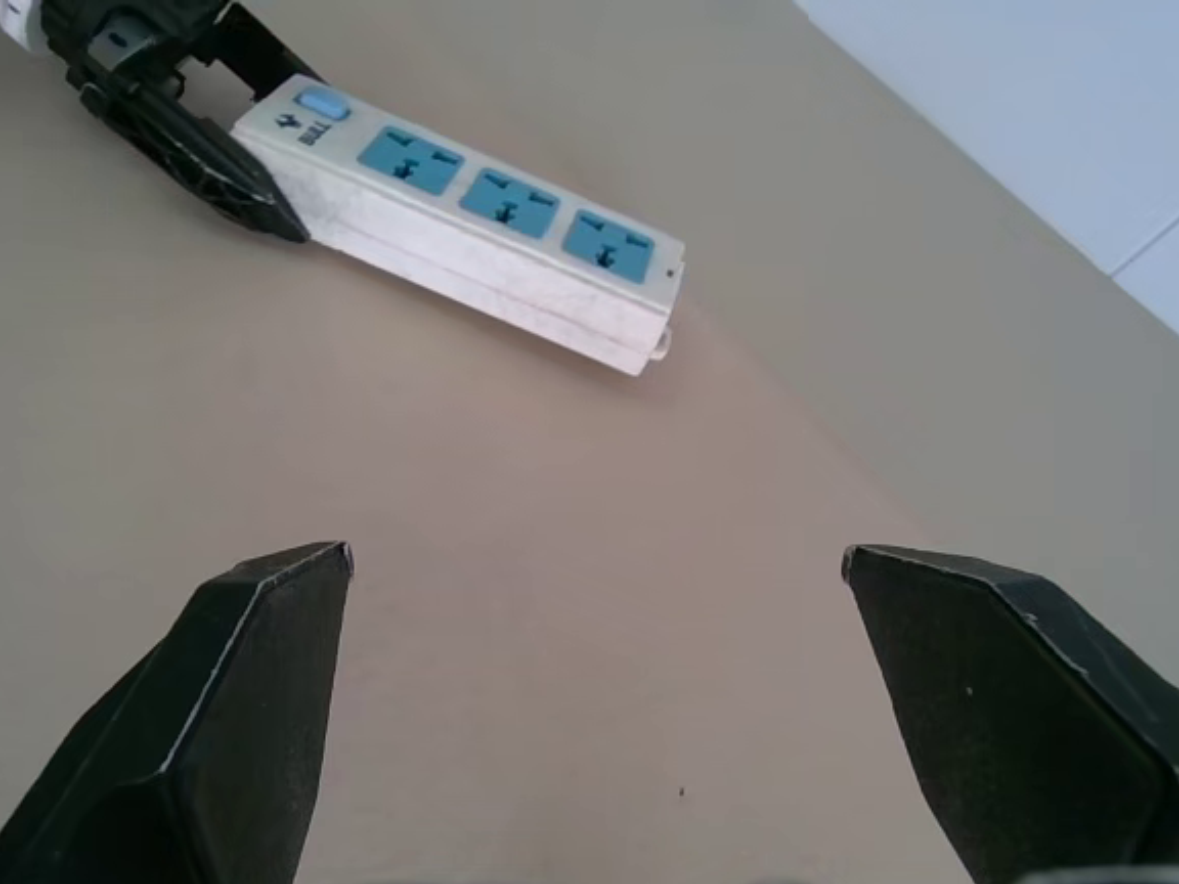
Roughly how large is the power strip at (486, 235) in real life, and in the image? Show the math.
Real size ≈ 18.1 cm
Endpoints: (235, 125), (670, 316)
Size in the image = √((670 - 235)² + (316 - 125)²) = 475 px
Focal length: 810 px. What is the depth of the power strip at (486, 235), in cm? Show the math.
Depth = focal length × real size / size in the image = 810 × 18.1 / 475 = 30.9 cm
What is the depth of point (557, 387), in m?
0.341
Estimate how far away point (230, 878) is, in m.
0.065
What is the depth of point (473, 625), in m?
0.266
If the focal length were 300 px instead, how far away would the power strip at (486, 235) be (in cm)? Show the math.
Depth = focal length × real size / size in the image = 300 × 18.1 / 475 = 11.4 cm
